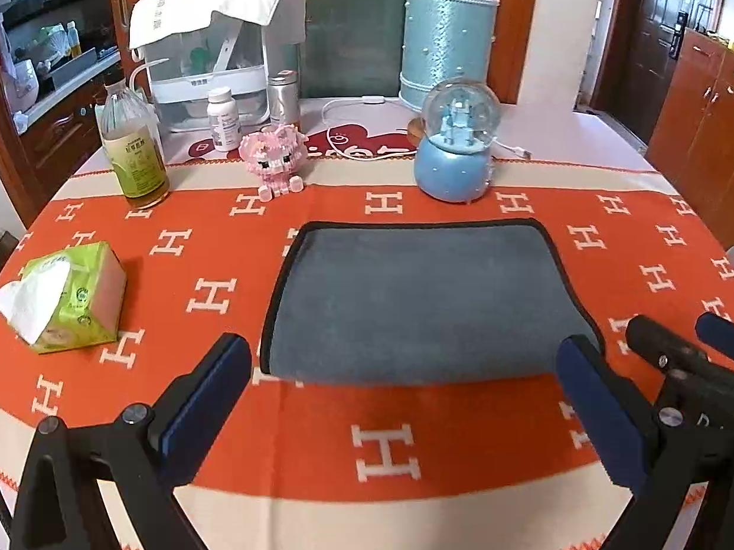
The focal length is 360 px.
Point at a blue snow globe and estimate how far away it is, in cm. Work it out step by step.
Location: (462, 110)
Opposite edges: (424, 136), (491, 145)
Span in the image = √((491 - 424)² + (145 - 136)²) = 68 px
Real span ≈ 8.4 cm
Distance = focal length · real span / span in the image = 360 · 8.4 / 68 = 44.5 cm
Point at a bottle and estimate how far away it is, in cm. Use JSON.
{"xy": [223, 110], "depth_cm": 49.7}
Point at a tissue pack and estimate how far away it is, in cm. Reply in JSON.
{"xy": [98, 277], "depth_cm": 26.6}
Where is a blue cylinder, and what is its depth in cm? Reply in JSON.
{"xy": [449, 27], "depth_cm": 42.9}
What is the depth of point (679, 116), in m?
1.597
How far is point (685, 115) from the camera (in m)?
1.547
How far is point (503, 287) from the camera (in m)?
0.350
